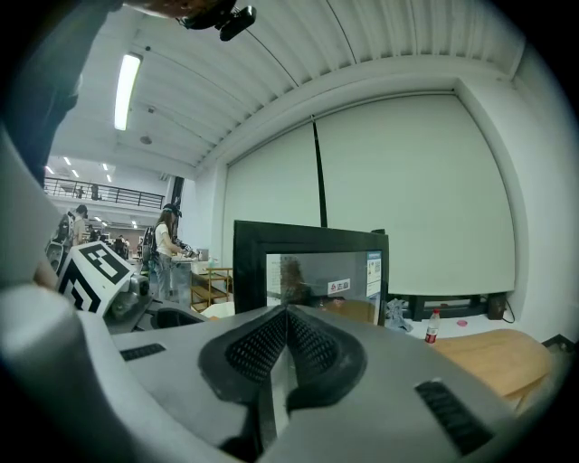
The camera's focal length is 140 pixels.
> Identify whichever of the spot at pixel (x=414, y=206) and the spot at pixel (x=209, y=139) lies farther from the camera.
The spot at pixel (x=209, y=139)
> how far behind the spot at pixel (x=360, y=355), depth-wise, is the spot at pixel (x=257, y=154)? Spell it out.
One hundred seventy-eight centimetres
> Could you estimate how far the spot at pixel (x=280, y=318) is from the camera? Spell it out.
Ten centimetres
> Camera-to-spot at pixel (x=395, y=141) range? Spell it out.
Eighty-nine centimetres
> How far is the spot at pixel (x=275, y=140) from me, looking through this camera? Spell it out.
One hundred sixty-five centimetres
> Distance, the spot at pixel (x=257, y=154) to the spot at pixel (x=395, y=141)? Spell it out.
One hundred seventy-four centimetres
